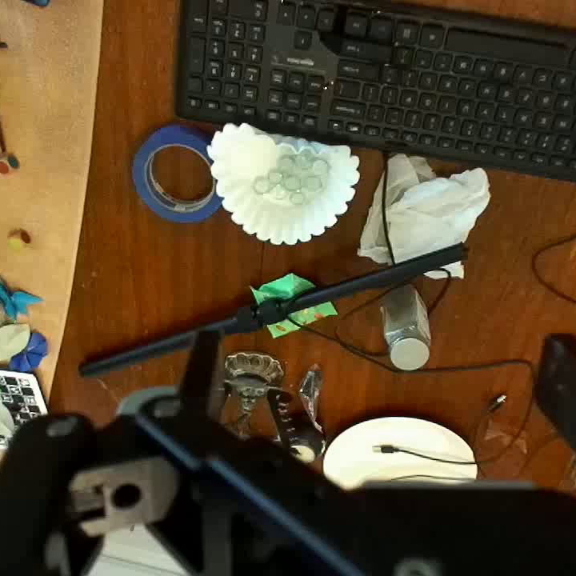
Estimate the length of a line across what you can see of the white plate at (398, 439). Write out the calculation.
True size: about 20.6 cm
Edges: (324, 455), (470, 447)
Apparent size = sqrt((470 - 324)^2 + (455 - 447)^2) = 146 px
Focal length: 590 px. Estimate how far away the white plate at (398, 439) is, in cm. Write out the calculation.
Distance = focal length * true size / apparent size = 590 * 20.6 / 146 = 83.2 cm
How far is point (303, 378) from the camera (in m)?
0.815
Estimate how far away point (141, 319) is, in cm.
79.0
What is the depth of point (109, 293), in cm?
77.1
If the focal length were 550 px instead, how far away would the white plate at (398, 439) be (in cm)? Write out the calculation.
Distance = focal length * true size / apparent size = 550 * 20.6 / 146 = 77.6 cm
